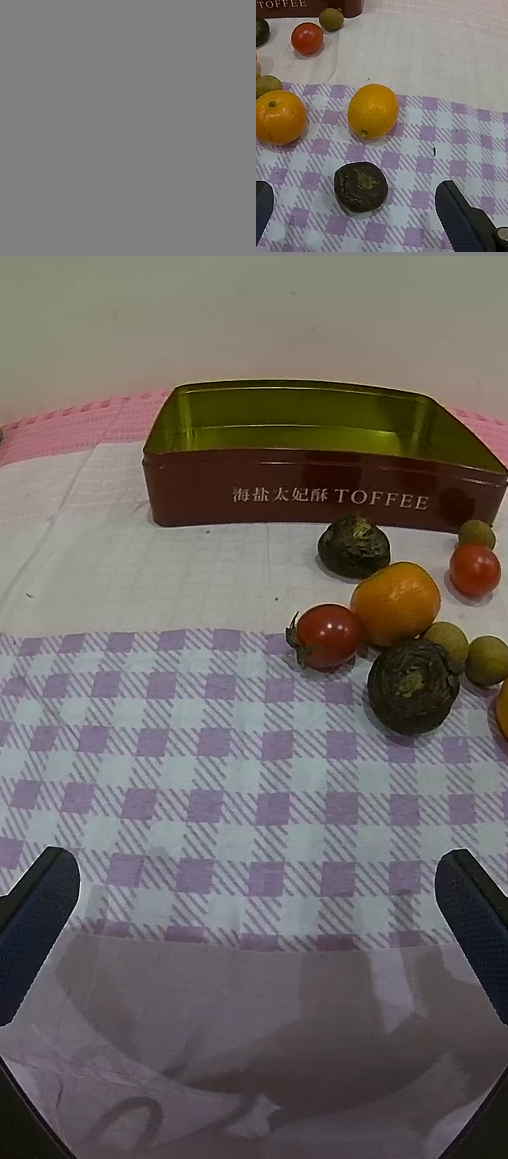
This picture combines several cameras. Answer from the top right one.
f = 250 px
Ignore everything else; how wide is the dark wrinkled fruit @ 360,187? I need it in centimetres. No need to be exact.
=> approximately 3 centimetres
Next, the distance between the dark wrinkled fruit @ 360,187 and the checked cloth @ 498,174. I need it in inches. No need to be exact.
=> approximately 4 inches
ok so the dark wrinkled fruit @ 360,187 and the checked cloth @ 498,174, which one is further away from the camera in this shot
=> the checked cloth
